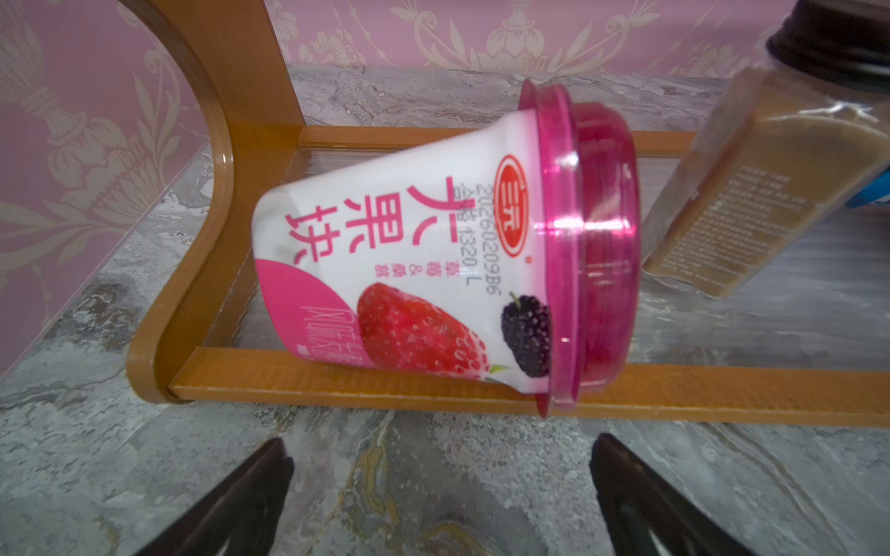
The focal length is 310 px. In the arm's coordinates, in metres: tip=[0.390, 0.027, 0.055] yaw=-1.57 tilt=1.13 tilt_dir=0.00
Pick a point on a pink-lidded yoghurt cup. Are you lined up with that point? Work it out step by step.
Pink-lidded yoghurt cup: pixel (434, 255)
Where the gripper would land, going straight down: (440, 472)
Gap right in the picture ≈ -0.002 m
Gap up in the picture ≈ 0.038 m
Picture right, in the arm's axes = (cos(yaw), sin(yaw)) = (cos(-1.57), sin(-1.57)) = (0.001, -1.000)
Picture up, in the arm's axes = (-sin(yaw), cos(yaw)) = (1.000, 0.001)
Move = gap right × picture right + gap up × picture up = -0.002 × (0.001, -1.000) + 0.038 × (1.000, 0.001) = (0.038, 0.002) m
New position = tip + move = (0.390, 0.027) + (0.038, 0.002) = (0.428, 0.029) m
Distance to move = √(0.038² + 0.002²) = 0.038 m
Lined up (within 0.02 m)? 0.038 ≥ 0.02, so no
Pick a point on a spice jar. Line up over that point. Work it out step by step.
Spice jar: pixel (771, 182)
Where the gripper would land, going straight down: (440, 472)
Gap right in the picture ≈ 0.115 m
Gap up in the picture ≈ 0.072 m
Picture right, in the arm's axes = (cos(yaw), sin(yaw)) = (cos(-1.57), sin(-1.57)) = (0.001, -1.000)
Picture up, in the arm's axes = (-sin(yaw), cos(yaw)) = (1.000, 0.001)
Move = gap right × picture right + gap up × picture up = 0.115 × (0.001, -1.000) + 0.072 × (1.000, 0.001) = (0.072, -0.115) m
New position = tip + move = (0.390, 0.027) + (0.072, -0.115) = (0.462, -0.088) m
Distance to move = √(0.072² + (-0.115)²) = 0.136 m
Lined up to begin with (within 0.02 m)? 0.136 ≥ 0.02, so no
